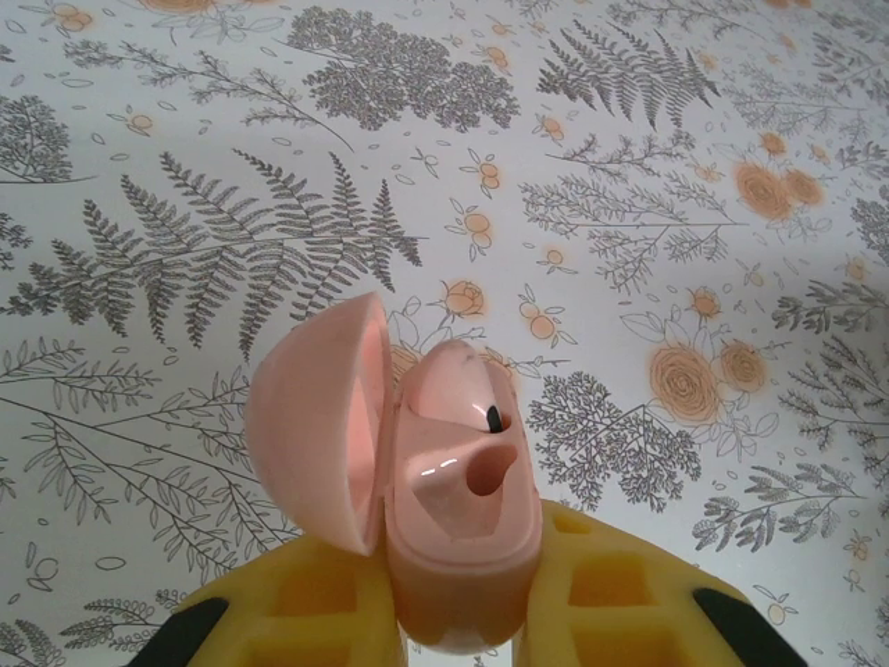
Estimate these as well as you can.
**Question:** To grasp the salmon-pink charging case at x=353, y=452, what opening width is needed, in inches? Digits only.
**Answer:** 1.7

